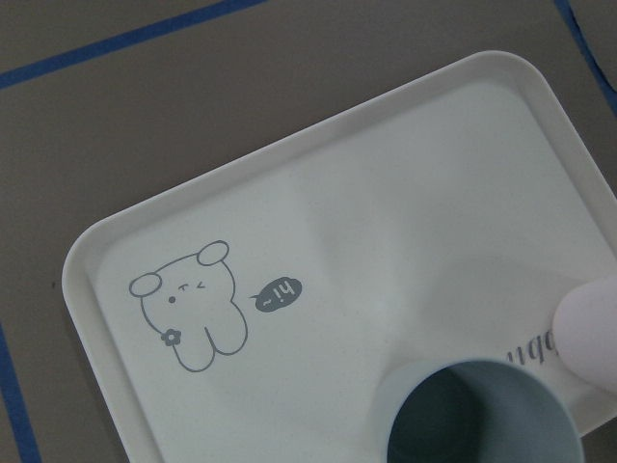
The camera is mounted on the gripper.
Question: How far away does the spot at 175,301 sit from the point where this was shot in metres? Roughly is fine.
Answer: 0.25 m.

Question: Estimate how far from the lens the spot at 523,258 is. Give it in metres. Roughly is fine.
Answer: 0.27 m.

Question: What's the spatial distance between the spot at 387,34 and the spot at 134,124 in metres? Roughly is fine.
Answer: 0.17 m.

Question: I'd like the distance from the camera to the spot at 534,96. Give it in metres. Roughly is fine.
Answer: 0.28 m.

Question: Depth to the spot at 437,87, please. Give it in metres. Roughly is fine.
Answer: 0.28 m.

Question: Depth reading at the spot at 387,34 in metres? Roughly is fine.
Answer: 0.29 m.

